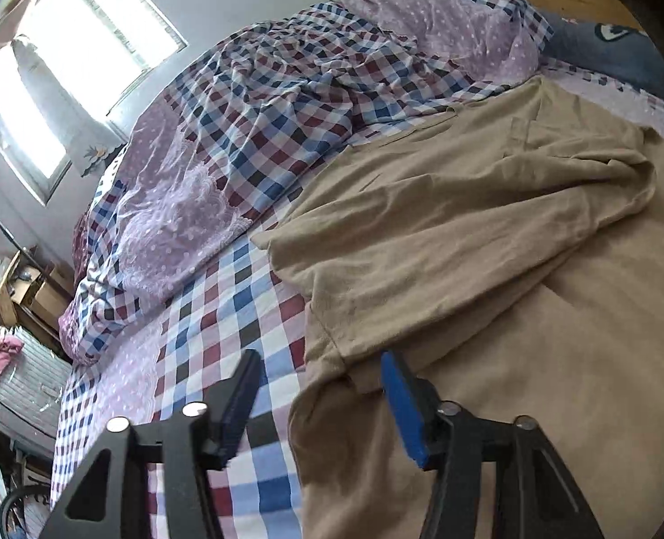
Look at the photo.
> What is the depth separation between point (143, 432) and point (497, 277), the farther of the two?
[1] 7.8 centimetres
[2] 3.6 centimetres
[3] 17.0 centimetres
[1]
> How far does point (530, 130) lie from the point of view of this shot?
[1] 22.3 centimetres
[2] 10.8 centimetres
[1]
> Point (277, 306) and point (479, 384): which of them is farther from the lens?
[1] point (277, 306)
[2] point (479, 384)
[1]
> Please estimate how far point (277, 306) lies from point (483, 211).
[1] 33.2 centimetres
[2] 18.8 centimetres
[2]
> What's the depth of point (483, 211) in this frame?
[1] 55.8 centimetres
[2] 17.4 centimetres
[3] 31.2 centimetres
[2]
